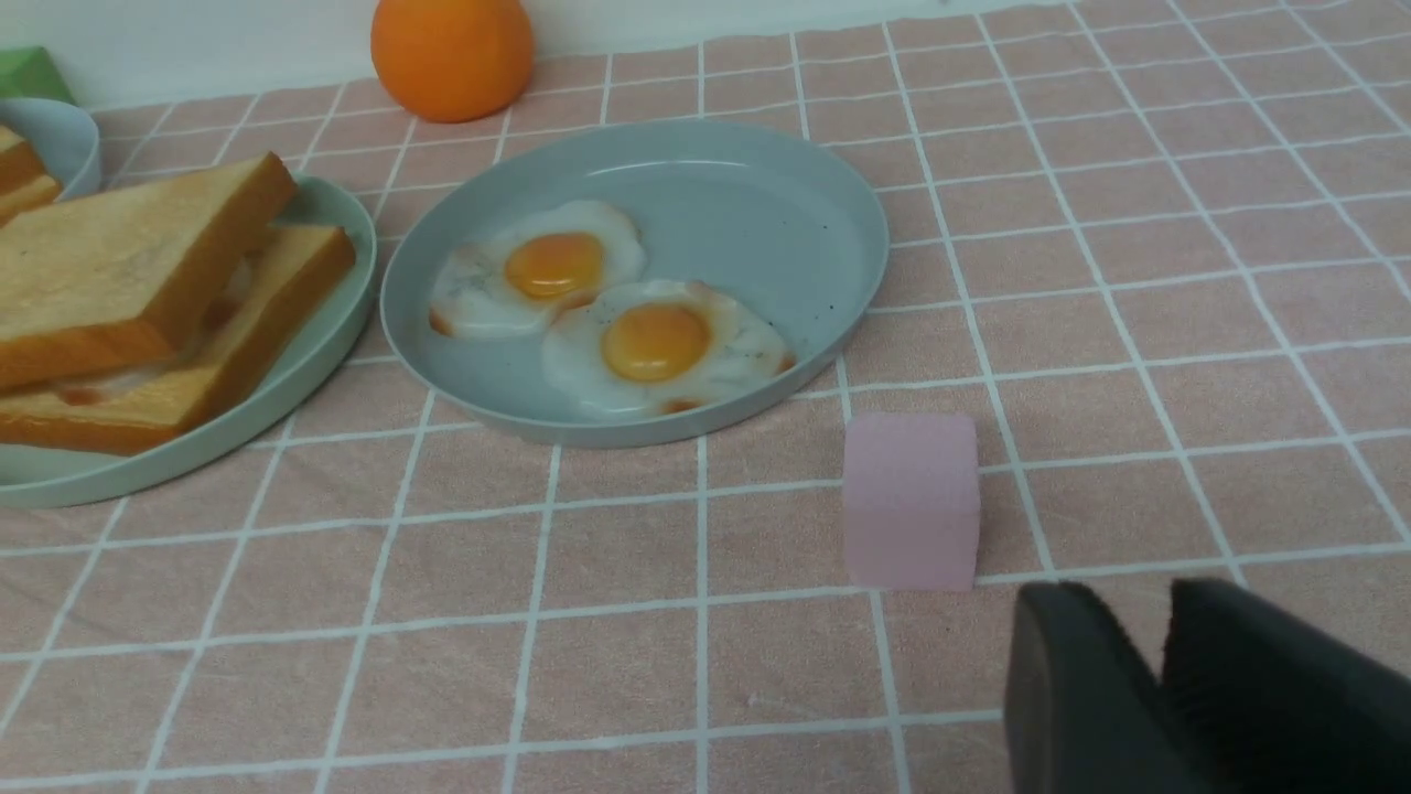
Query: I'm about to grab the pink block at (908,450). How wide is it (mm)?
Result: Close to 36 millimeters.
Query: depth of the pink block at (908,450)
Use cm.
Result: 26.8 centimeters from the camera.
